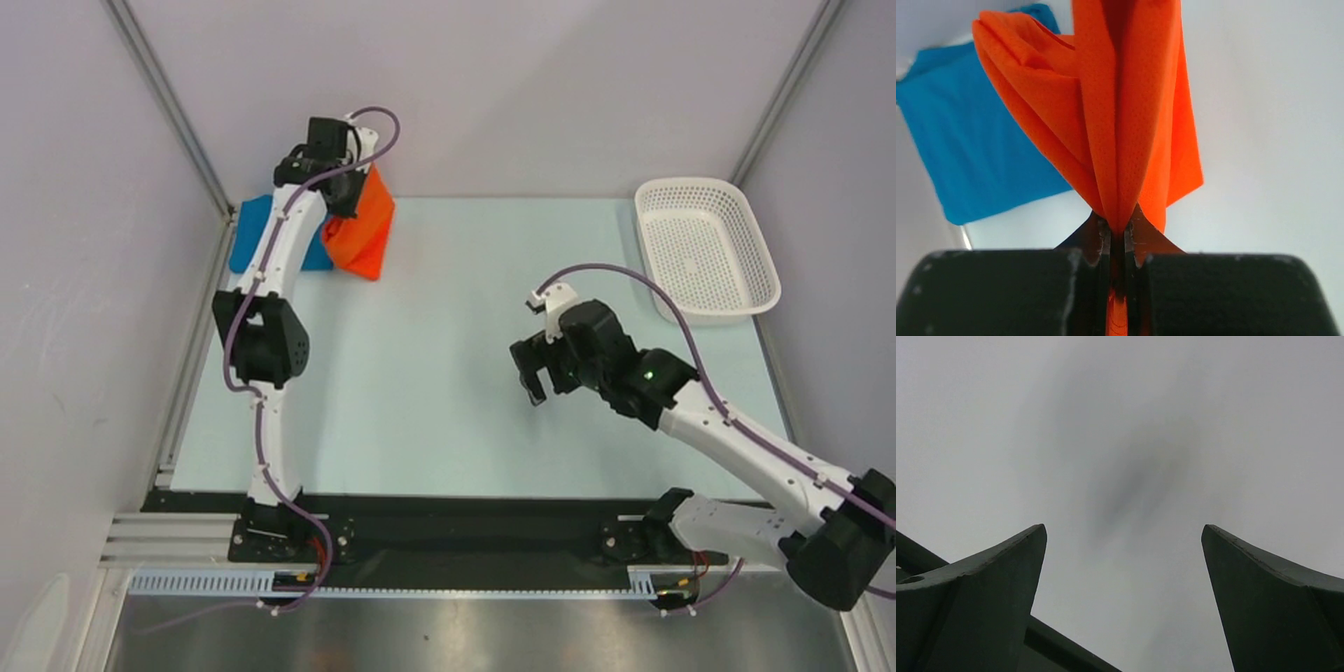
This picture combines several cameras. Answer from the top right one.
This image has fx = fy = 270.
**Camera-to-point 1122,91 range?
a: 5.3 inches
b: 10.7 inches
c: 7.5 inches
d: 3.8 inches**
d

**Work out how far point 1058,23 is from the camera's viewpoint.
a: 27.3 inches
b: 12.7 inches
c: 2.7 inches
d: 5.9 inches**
b

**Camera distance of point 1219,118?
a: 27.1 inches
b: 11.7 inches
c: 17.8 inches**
b

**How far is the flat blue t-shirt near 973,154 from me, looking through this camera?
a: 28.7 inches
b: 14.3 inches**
b

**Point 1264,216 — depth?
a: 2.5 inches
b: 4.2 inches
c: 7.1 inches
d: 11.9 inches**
d

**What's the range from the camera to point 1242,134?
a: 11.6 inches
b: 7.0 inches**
a

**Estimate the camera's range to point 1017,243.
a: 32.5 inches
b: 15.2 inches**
b

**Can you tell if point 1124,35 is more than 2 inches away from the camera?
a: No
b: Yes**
b

